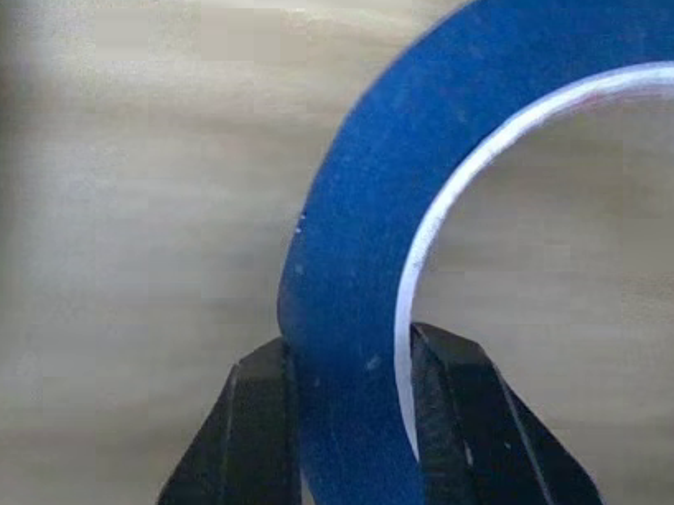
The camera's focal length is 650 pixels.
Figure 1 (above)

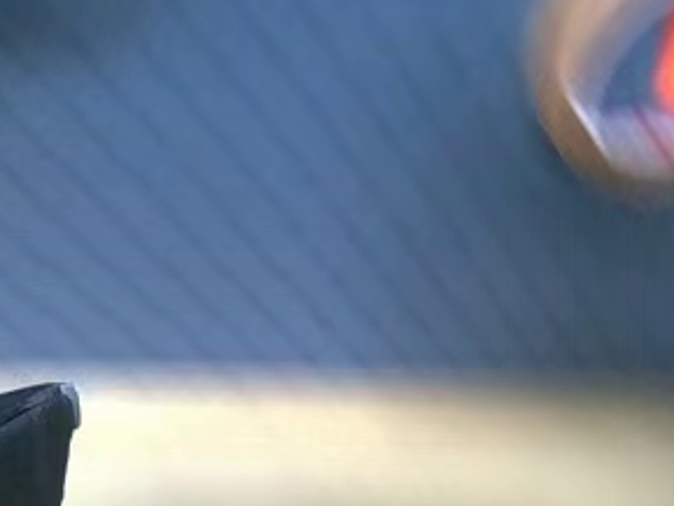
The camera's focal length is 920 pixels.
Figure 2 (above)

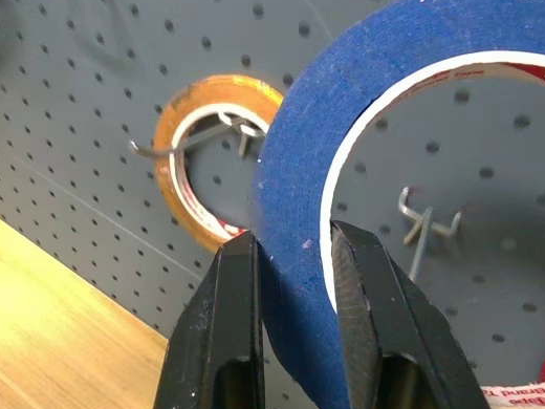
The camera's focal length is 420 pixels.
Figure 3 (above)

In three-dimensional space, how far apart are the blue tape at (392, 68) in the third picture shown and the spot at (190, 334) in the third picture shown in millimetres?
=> About 74 millimetres, straight-line.
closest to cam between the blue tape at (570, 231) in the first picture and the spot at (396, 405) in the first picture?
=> Looks like the spot at (396, 405) in the first picture.
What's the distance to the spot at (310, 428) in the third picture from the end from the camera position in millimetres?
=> 95 millimetres, roughly.
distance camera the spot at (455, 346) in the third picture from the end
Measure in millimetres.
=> 91 millimetres from the camera.
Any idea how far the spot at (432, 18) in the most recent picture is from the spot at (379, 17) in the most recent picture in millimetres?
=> The distance is about 12 millimetres.
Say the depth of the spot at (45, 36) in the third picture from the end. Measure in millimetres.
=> It's 113 millimetres away.
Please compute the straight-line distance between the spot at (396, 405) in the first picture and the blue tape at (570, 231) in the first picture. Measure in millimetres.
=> I'd say 47 millimetres.
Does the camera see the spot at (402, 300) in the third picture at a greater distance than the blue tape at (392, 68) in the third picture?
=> no
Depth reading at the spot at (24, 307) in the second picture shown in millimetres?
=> Its depth is about 373 millimetres.
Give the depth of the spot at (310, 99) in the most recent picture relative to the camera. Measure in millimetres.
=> Looks like 100 millimetres.
